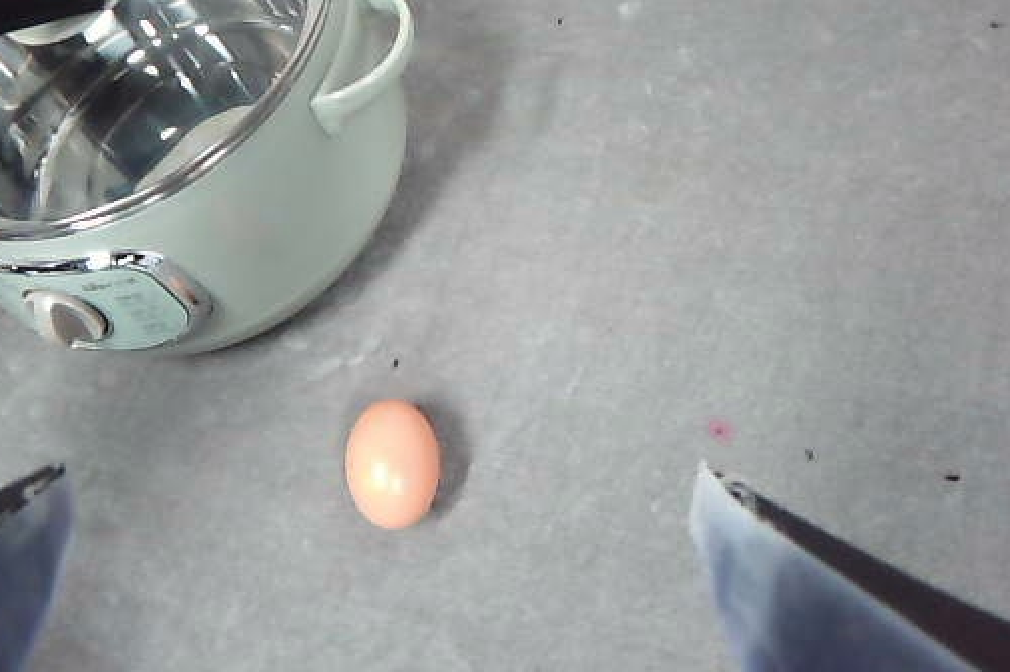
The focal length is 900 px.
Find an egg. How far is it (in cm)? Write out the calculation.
Pixel: (392, 466)
Edge pixels: (393, 400), (393, 528)
Size in pixels = 528 - 400 = 128 px
Physical size ~ 5.7 cm
Depth = focal length * physical size / size in pixels = 900 * 5.7 / 128 = 40.1 cm
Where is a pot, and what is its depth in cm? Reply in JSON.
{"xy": [175, 99], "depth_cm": 53.0}
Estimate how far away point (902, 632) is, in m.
0.088
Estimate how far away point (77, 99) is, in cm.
50.8
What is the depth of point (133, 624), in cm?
43.5
